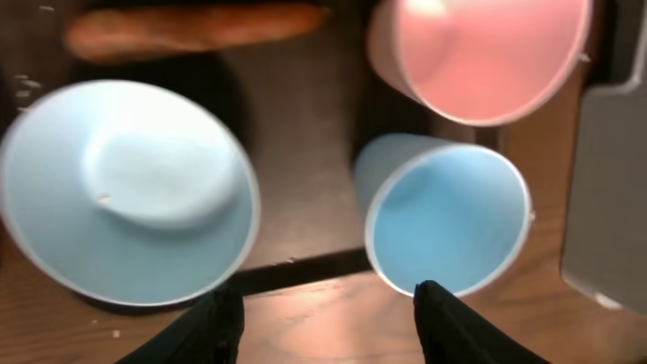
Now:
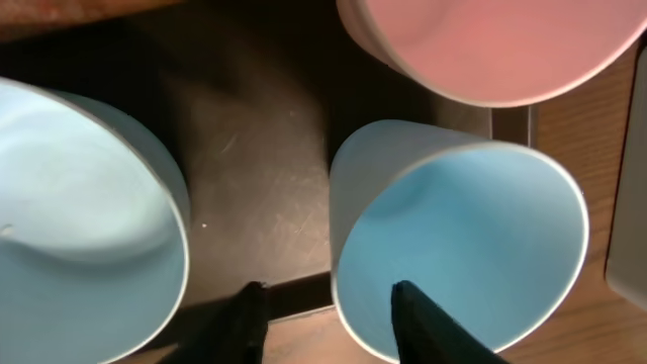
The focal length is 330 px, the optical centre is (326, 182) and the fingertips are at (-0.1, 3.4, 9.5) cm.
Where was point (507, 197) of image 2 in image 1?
[480, 189]
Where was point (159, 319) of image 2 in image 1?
[217, 276]
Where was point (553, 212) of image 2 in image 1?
[507, 198]
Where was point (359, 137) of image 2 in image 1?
[375, 144]
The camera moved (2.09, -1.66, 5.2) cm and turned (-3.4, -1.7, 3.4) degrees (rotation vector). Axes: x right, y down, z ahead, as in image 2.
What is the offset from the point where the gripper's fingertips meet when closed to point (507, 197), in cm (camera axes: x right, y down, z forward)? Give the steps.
Match in image 1: (480, 189)
Lens distortion: small
Without the rotation = (480, 189) rotated by (3.4, 1.7, -3.4) degrees = (492, 160)
Disparity in y = 160 - 197 = -37 px
Pixels from centre = 160 - 182 = -22 px
Depth = (focal length · move down - pixels from centre · move ahead) / disparity = (330 · (-1.66) - (-22) · 5.2) / (-37) = (-547.8 - (-114.4)) / (-37) = -433.4 / (-37) = 11.7 cm
Right of the camera = (x - centre x) · depth / focal length = (507 - 326) · 11.7 / 330 = 6.4 cm
Down from the camera = (y - centre y) · depth / focal length = (197 - 182) · 11.7 / 330 = 0.5 cm
Offset = (right, down, depth) - fingertips = (6.4, 0.5, 11.7) - (-0.1, 3.4, 9.5) = (6.5, -2.9, 2.2) cm
Is that point where the fingertips would close? no
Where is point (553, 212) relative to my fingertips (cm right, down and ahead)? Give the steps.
Match in image 1: (507, 198)
Lens distortion: small
Without the rotation = (507, 198) rotated by (3.4, 1.7, -3.4) degrees = (520, 167)
Disparity in y = 167 - 212 = -45 px
Pixels from centre = 167 - 182 = -15 px
Depth = (focal length · move down - pixels from centre · move ahead) / disparity = (330 · (-1.66) - (-15) · 5.2) / (-45) = (-547.8 - (-78)) / (-45) = -469.8 / (-45) = 10.4 cm
Right of the camera ≈ 7.3 cm
Down from the camera ≈ 1.0 cm
Offset = (right, down, depth) - fingertips = (7.3, 1.0, 10.4) - (-0.1, 3.4, 9.5) = (7.4, -2.4, 0.9) cm
Is that point where the fingertips would close? no
